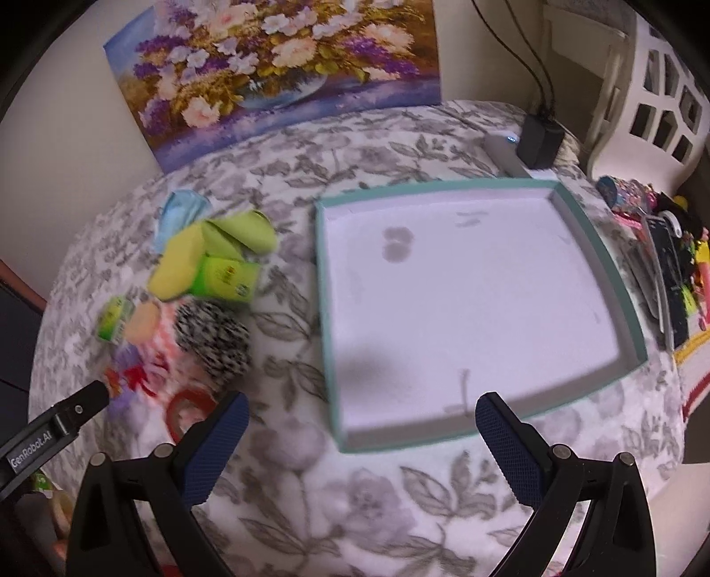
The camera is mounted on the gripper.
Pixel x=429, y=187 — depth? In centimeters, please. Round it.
25cm.
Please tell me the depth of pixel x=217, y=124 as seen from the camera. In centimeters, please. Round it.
37cm.
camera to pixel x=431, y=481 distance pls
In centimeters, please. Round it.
17cm.
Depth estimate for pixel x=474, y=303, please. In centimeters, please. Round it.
22cm.
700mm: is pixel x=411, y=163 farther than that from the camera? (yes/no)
No.
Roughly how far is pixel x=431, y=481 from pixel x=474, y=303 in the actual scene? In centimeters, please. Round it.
15cm.
